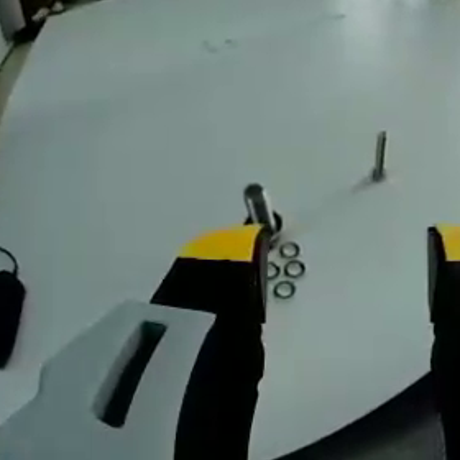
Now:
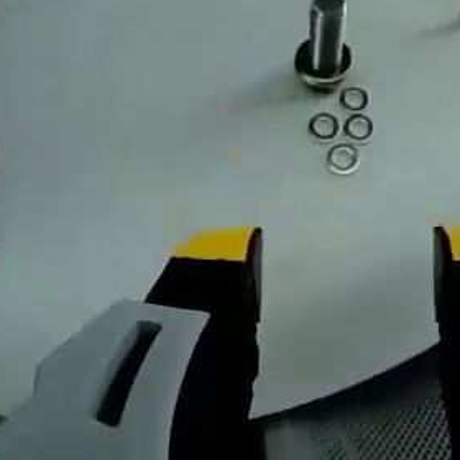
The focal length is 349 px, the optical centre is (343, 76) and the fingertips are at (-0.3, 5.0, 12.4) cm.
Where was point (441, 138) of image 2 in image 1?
[359, 269]
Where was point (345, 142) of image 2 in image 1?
[285, 280]
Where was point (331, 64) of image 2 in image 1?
[268, 228]
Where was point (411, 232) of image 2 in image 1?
[341, 337]
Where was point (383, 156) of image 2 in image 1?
[314, 287]
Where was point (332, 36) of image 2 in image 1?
[262, 212]
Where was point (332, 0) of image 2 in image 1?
[257, 189]
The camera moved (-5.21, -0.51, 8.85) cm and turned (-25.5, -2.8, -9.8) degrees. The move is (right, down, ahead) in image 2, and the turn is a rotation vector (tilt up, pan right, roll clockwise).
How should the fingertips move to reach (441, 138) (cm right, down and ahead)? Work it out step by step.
Match in image 1: (359, 269)
Lens distortion: too large to triangulate
Estimated depth ≈ 21.6 cm
Right of the camera ≈ 6.3 cm
Down from the camera ≈ 4.0 cm
From the fingertips = (right, down, depth) − fingertips = (6.3, 4.0, 21.6) − (-0.3, 5.0, 12.4) = (6.6, -1.0, 9.2) cm
Between the fingers? no
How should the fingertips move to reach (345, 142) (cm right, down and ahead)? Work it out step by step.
Match in image 1: (285, 280)
Lens distortion: too large to triangulate
Estimated depth ≈ 20.9 cm
Right of the camera = (x − centre x) × depth / focal length = (345 − 343) × 20.9 / 349 = 0.1 cm
Down from the camera = (y − centre y) × depth / focal length = (142 − 76) × 20.9 / 349 = 4.0 cm
From the fingertips = (right, down, depth) − fingertips = (0.1, 4.0, 20.9) − (-0.3, 5.0, 12.4) = (0.4, -1.0, 8.5) cm
Between the fingers? no
